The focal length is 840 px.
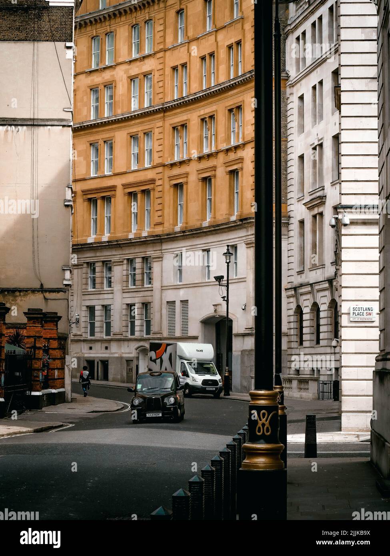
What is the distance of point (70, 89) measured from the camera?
4031 centimetres

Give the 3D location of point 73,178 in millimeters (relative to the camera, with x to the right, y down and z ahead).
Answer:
(-9951, -8161, 69250)

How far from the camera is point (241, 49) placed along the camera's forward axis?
57.3 metres

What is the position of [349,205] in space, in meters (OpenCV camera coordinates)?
(4.16, -1.96, 22.72)

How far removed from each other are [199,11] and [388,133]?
50.5 m

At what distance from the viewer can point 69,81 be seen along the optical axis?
4009cm

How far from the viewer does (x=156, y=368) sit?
162 feet

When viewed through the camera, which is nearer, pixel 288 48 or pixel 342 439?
pixel 342 439

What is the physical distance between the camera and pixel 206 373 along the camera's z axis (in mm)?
46594

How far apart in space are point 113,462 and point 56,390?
20964 millimetres

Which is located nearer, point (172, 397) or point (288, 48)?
point (172, 397)

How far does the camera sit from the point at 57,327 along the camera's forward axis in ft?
117

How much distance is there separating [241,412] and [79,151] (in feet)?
133

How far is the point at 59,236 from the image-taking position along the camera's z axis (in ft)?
132

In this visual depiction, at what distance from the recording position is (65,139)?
4038 centimetres

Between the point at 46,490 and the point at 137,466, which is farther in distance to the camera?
the point at 137,466

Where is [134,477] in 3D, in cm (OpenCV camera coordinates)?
(-98, 323, 1365)

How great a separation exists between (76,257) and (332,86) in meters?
28.9

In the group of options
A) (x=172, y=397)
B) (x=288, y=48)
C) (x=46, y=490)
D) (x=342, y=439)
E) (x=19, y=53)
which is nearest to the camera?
(x=46, y=490)

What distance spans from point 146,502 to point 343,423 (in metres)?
12.4

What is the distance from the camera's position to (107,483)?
507 inches

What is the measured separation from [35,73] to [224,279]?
21.3 meters

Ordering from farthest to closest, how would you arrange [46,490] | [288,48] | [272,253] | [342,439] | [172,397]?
[288,48] → [172,397] → [342,439] → [46,490] → [272,253]
